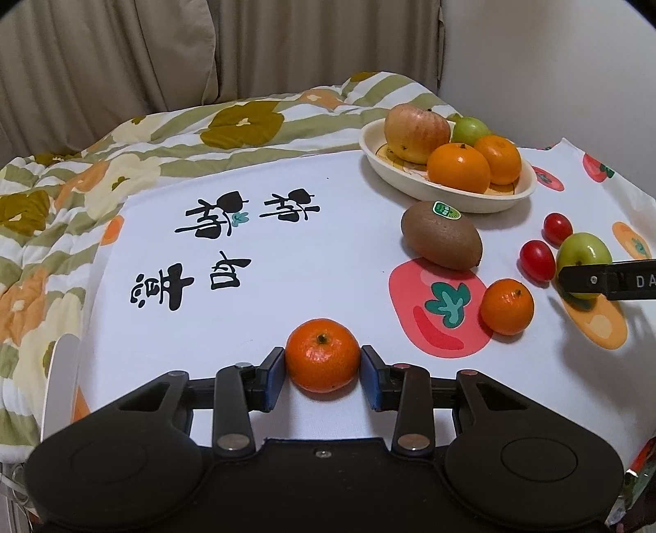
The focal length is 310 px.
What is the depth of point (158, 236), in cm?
25.0
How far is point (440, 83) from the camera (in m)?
1.184
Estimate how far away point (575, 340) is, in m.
0.168
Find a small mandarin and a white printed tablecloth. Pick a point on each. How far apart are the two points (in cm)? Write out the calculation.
Small mandarin: at (322, 355), depth ~ 14.0 cm
White printed tablecloth: at (287, 267), depth ~ 22.1 cm
Offset across the image ~ 5.2 cm
Depth offset = 22.1 - 14.0 = 8.1 cm
Distance = sqrt(offset across the image**2 + depth offset**2) = sqrt(5.2**2 + 8.1**2) = 9.6 cm
